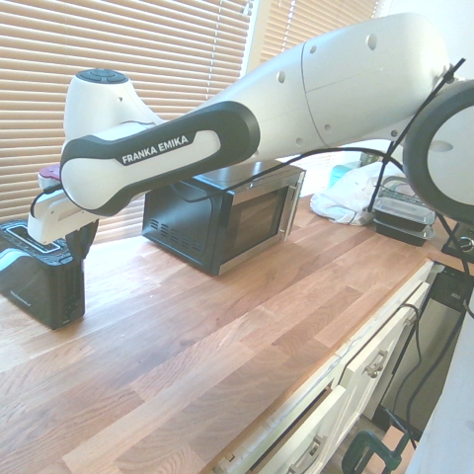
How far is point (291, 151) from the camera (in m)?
0.408
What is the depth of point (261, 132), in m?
0.384
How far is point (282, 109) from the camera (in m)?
0.376
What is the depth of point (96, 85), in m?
0.501
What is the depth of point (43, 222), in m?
0.578
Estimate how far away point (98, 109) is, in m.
0.516
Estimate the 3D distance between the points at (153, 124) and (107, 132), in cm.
6.9
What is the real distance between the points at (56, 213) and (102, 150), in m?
0.194
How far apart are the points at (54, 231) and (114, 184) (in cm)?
21.3
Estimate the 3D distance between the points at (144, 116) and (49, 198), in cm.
18.8
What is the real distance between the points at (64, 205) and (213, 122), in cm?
31.0
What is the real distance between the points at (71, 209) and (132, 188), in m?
0.216
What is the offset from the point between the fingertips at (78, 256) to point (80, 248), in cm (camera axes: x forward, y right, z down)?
-3.2, 1.4, -1.6
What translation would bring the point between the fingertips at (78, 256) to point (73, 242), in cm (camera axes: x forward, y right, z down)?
-5.3, 0.9, -2.7
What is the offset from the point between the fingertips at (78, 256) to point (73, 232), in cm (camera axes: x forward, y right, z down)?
-7.8, 1.7, -4.3
